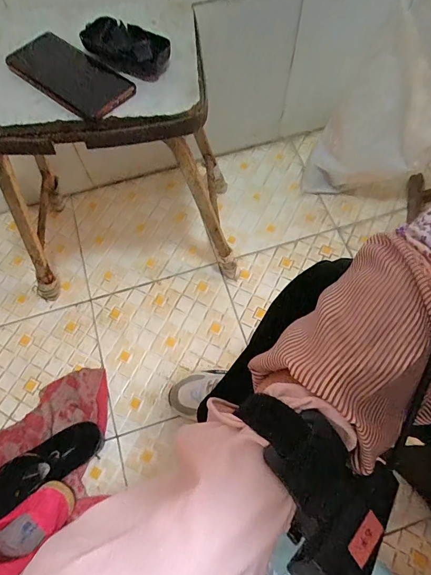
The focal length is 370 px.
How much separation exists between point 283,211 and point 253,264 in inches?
5.67

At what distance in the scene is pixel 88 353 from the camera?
0.744 meters

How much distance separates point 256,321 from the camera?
758 mm

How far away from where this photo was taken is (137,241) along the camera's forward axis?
0.834 metres

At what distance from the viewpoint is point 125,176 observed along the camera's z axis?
88.3 centimetres

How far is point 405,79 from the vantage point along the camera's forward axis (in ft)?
2.032

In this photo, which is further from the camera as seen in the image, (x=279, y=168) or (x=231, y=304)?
(x=279, y=168)

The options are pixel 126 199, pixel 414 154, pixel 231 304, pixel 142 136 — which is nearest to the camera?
pixel 142 136

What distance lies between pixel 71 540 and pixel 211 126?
99.4cm

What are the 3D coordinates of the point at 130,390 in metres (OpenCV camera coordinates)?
(-0.167, 0.202, 0.713)

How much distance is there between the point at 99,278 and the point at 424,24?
2.310ft

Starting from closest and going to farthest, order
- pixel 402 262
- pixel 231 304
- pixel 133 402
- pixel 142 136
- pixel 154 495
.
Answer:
pixel 154 495
pixel 402 262
pixel 142 136
pixel 133 402
pixel 231 304

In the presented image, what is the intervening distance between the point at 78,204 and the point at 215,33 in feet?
1.500

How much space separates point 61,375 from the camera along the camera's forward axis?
72.5 centimetres

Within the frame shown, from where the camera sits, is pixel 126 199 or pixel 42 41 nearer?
pixel 42 41

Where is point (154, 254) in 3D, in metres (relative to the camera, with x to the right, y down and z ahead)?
(-0.136, -0.073, 0.825)

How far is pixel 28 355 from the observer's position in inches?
29.27

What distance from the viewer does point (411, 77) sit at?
24.11 inches

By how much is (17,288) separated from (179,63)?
58.8 centimetres

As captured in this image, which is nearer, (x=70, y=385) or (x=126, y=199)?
(x=70, y=385)

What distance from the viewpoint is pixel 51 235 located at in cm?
83.6

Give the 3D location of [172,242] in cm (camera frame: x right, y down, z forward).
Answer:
(-9.8, -10.2, 83.1)

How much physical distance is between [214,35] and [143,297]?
1.742ft
